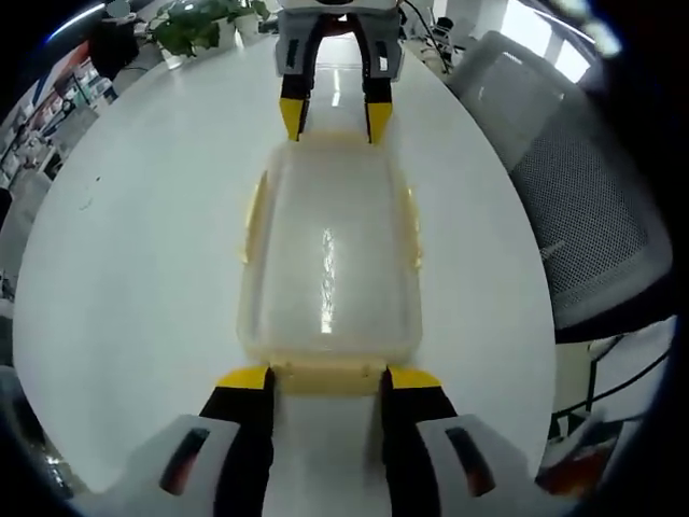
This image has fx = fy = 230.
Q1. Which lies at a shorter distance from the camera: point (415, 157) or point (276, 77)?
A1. point (415, 157)

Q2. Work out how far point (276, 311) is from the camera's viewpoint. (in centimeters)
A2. 13.5

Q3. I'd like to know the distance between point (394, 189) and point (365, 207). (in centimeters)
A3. 3.2

